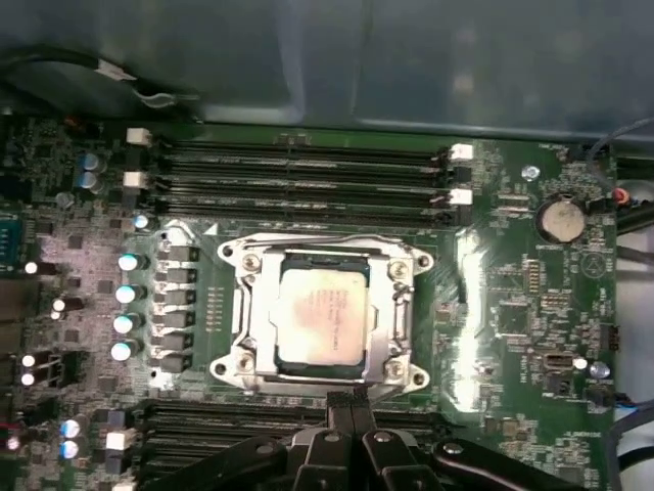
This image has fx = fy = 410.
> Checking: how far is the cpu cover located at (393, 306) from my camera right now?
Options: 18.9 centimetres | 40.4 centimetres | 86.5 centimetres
18.9 centimetres
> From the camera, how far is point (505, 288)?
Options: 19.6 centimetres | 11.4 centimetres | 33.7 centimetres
19.6 centimetres
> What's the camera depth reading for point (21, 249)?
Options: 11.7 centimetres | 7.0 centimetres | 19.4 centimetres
19.4 centimetres
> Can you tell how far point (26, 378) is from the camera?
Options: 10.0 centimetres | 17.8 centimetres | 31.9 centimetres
17.8 centimetres
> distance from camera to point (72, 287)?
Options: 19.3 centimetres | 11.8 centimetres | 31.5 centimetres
19.3 centimetres
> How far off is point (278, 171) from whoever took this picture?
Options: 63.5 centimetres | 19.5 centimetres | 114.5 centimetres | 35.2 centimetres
19.5 centimetres
